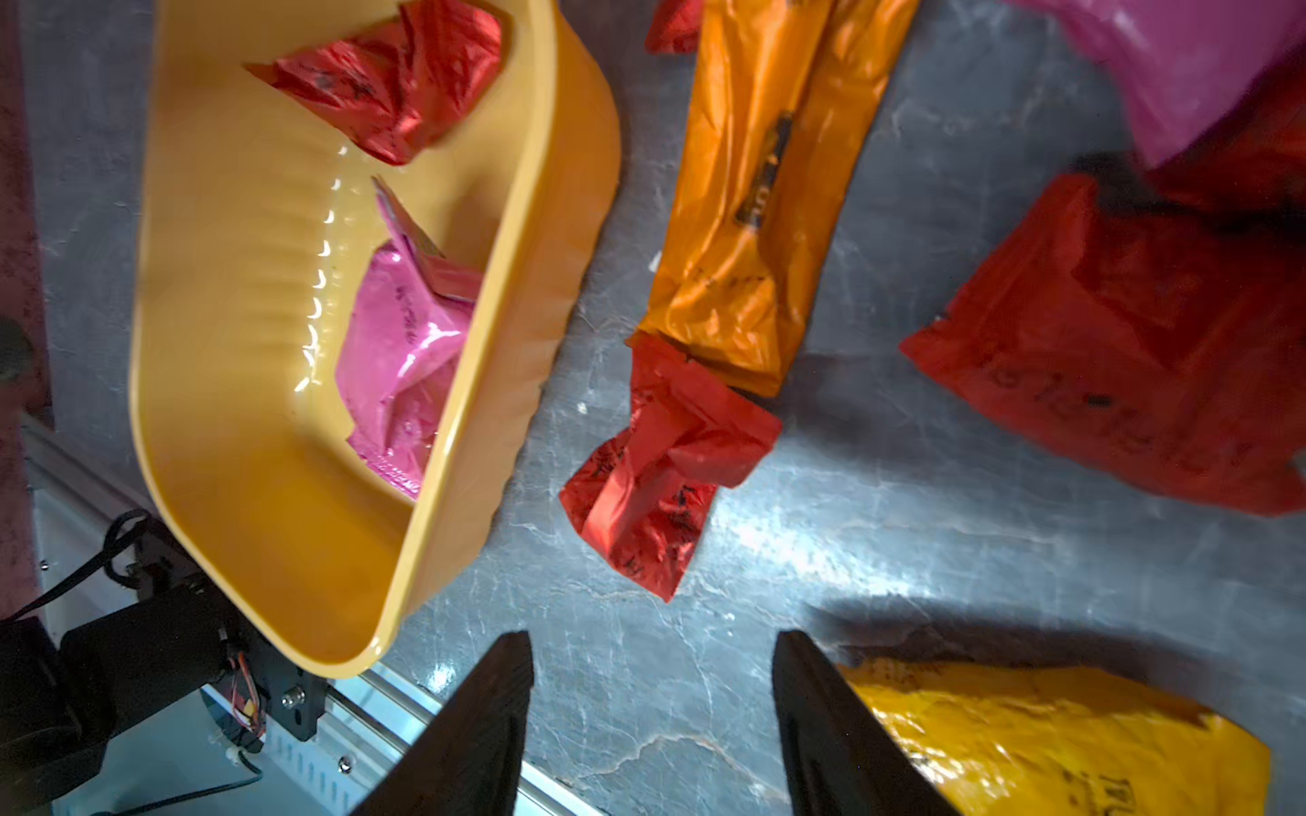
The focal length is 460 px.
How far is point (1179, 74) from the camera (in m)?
0.093
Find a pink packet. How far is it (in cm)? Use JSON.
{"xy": [405, 335], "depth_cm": 15.7}
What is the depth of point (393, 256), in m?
0.159
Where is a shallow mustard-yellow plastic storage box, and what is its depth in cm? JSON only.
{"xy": [328, 556], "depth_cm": 21.1}
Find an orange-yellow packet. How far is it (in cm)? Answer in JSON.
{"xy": [796, 60], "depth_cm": 11.5}
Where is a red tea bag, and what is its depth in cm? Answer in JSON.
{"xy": [696, 440], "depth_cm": 13.4}
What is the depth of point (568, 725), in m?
0.214
